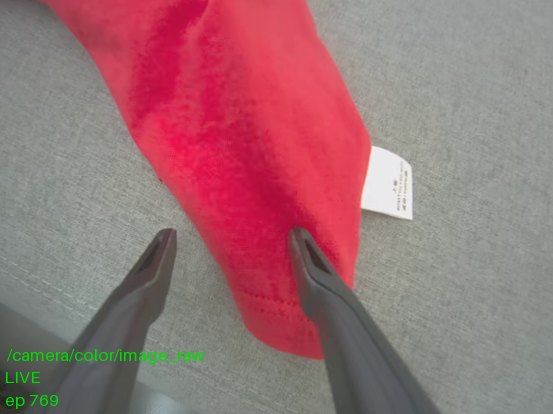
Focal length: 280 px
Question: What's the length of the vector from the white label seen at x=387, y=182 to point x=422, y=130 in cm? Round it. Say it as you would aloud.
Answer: Four centimetres

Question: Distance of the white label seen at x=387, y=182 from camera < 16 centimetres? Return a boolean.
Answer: True

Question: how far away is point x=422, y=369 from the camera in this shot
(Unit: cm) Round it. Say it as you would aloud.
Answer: Twelve centimetres

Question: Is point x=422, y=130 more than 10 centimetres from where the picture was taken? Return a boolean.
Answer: True

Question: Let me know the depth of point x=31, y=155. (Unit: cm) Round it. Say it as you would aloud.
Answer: Eleven centimetres

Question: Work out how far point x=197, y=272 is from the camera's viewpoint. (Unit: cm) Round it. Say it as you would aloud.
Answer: Eleven centimetres

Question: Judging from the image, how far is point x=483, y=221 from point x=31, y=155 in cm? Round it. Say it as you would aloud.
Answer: Twenty-one centimetres

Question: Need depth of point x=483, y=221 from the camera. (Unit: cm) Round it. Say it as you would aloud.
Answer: Fourteen centimetres

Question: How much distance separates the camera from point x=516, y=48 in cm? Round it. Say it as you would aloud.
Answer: Eighteen centimetres

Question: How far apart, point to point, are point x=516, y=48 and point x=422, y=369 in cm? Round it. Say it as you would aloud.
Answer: Nineteen centimetres

